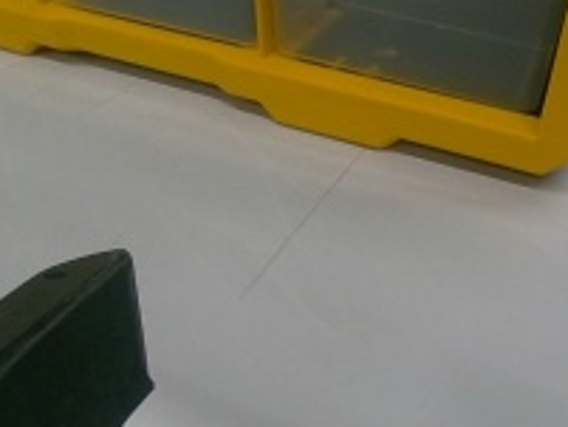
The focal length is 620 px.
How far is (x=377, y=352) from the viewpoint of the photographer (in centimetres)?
17.5

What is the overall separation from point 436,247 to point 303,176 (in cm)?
6.3

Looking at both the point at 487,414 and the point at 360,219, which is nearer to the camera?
the point at 487,414

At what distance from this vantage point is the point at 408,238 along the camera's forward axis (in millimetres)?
214

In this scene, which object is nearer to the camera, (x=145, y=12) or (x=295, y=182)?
(x=295, y=182)

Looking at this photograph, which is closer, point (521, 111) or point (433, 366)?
point (433, 366)

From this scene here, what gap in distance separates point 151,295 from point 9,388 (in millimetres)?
134

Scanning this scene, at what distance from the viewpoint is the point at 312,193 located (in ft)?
0.778

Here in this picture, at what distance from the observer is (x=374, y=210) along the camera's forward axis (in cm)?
22.7

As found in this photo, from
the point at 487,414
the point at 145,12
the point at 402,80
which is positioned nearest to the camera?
the point at 487,414

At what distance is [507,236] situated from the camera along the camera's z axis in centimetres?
21.2

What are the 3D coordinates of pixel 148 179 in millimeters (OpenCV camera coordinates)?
(-50, -12, 248)

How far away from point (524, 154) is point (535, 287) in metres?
0.056

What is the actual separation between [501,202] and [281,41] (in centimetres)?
11.3

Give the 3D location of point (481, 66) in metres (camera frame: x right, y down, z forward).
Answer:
(0.074, -0.055, 0.225)

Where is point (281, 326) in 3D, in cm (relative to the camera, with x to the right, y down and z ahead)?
(0.0, 3.4, 18.6)

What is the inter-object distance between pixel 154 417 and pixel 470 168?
15.3cm

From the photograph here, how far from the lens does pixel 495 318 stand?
0.598 ft

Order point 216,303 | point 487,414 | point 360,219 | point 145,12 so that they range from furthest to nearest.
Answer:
point 145,12 → point 360,219 → point 216,303 → point 487,414

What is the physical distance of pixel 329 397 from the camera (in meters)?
0.165

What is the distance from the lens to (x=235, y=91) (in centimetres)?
27.8

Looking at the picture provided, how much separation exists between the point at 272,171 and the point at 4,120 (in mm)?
120

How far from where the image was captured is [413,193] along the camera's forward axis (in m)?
0.233
